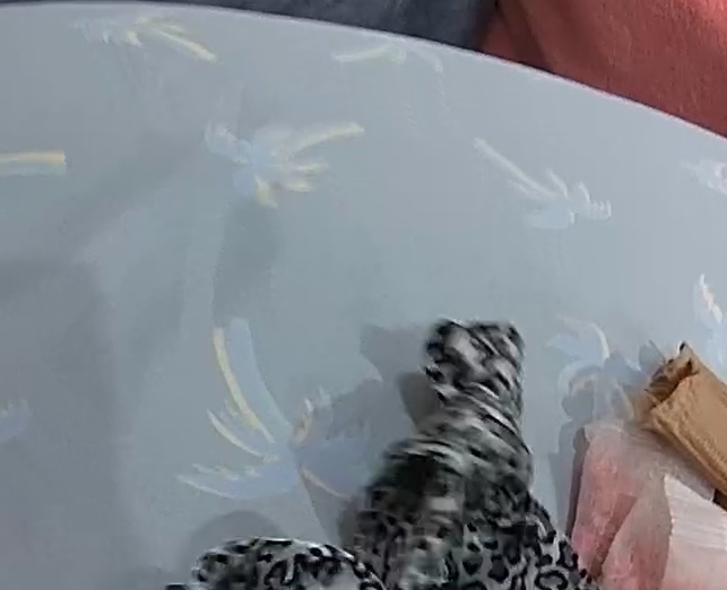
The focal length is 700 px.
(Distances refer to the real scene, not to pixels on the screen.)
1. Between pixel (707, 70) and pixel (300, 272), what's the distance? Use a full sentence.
Measured point to point, pixel (707, 70) and pixel (300, 272) are 367 millimetres apart.
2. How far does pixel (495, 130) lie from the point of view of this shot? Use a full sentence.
Relative to the camera, pixel (495, 130) sits at a depth of 246 millimetres.
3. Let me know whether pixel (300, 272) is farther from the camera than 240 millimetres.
no
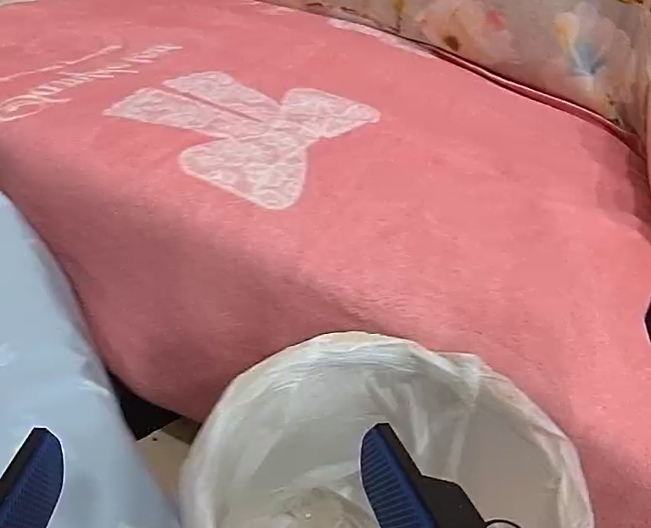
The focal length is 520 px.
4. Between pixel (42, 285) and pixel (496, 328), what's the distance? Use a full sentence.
Measured point to point, pixel (42, 285) and pixel (496, 328) are 337 millimetres apart.
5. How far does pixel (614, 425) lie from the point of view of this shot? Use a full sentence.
Relative to the camera, pixel (614, 425) sits at a depth of 338 millimetres.
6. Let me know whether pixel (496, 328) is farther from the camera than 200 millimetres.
yes
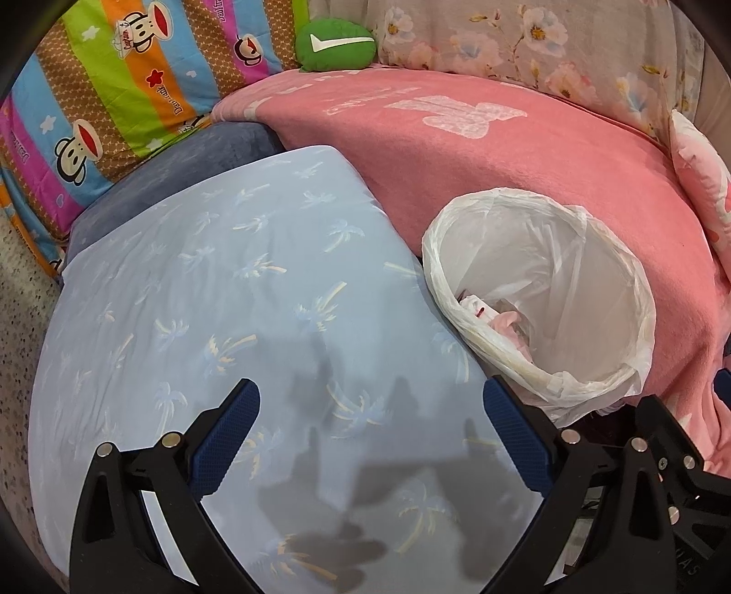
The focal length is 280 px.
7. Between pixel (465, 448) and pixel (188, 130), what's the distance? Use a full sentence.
Measured point to point, pixel (465, 448) and pixel (188, 130) are 1207 millimetres apart.
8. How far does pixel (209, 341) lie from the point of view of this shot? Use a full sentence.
Relative to the camera, pixel (209, 341) sits at a depth of 219 millimetres.
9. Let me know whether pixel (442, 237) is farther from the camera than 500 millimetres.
no
